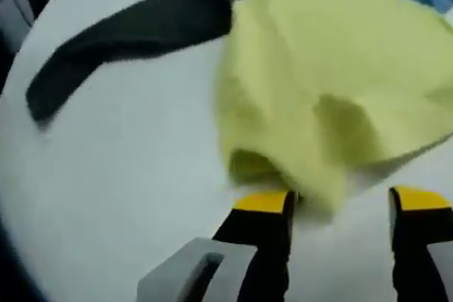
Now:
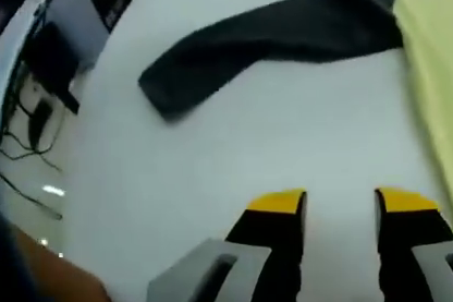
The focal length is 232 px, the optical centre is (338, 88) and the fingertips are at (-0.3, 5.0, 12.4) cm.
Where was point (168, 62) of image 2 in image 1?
[47, 71]
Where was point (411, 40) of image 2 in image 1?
[240, 26]
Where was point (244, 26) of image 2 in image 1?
[104, 29]
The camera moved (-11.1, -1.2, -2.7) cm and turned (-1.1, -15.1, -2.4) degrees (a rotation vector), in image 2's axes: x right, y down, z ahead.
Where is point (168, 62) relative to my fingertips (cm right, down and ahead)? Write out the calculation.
Same point in image 1: (47, 71)
Lens distortion: too large to triangulate
Depth ≈ 20.5 cm
Right of the camera ≈ -18.9 cm
Down from the camera ≈ -2.8 cm
From the fingertips = (right, down, depth) - fingertips = (-18.9, -2.8, 20.5) - (-0.3, 5.0, 12.4) = (-18.6, -7.8, 8.1) cm
Between the fingers? no
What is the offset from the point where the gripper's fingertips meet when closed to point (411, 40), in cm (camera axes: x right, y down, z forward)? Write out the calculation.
Same point in image 1: (240, 26)
Lens distortion: too large to triangulate
Depth ≈ 25.0 cm
Right of the camera ≈ 8.2 cm
Down from the camera ≈ -5.3 cm
From the fingertips = (right, down, depth) - fingertips = (8.2, -5.3, 25.0) - (-0.3, 5.0, 12.4) = (8.5, -10.3, 12.6) cm
Between the fingers? no
